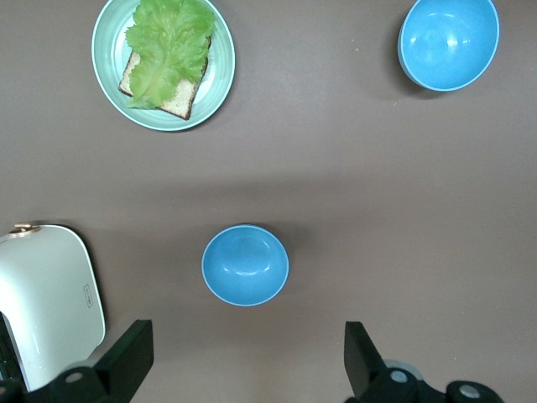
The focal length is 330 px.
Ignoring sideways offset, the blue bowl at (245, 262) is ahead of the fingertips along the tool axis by 38.2 centimeters.
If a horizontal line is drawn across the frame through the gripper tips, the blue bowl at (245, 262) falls above it.
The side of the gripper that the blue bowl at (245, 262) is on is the left.
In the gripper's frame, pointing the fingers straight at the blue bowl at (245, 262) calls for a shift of 3.4 centimeters left and 6.8 centimeters down.
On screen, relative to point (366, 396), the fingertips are higher.
